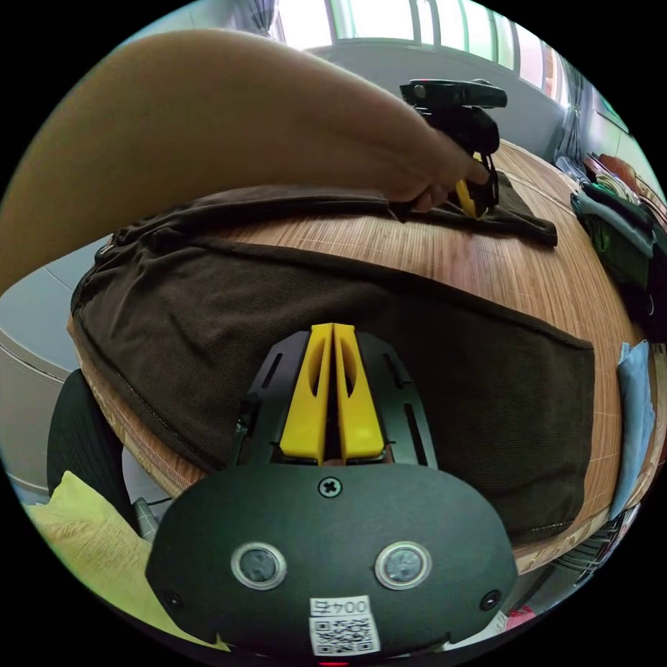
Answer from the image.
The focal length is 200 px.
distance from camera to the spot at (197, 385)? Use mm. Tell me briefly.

In this image, the depth of the spot at (197, 385) is roughly 182 mm.

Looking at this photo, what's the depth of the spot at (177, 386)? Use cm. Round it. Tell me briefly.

In camera coordinates, the spot at (177, 386) has a depth of 18 cm.

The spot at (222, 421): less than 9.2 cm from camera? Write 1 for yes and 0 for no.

0

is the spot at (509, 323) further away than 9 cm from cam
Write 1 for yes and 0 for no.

1

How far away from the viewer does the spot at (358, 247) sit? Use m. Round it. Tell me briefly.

The camera is separated from the spot at (358, 247) by 0.24 m.

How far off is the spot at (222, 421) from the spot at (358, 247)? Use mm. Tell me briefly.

Between the spot at (358, 247) and the spot at (222, 421), the distance is 249 mm.

